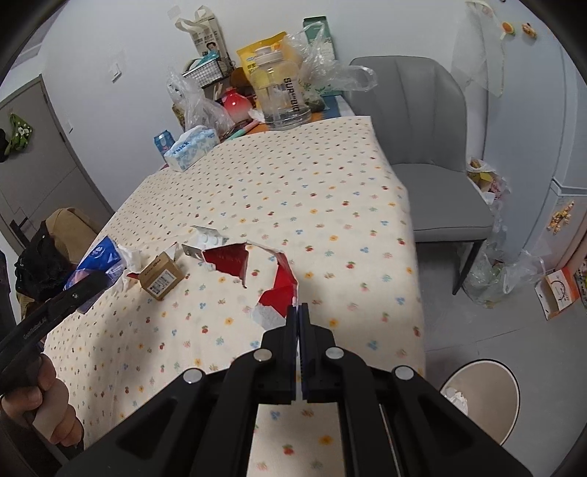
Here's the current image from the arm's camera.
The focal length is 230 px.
What's the range from the camera to the spot at pixel 147,220 in mm?
about 387 mm
How far off is the spot at pixel 433,167 from whoever took this picture in mm?
about 753 mm
How long would a straight line from the spot at pixel 220,195 to the spot at pixel 268,72 be in mm?
about 333 mm
Is the spot at pixel 220,195 farther from the camera than the spot at pixel 468,325, or is it the other way around?
the spot at pixel 468,325
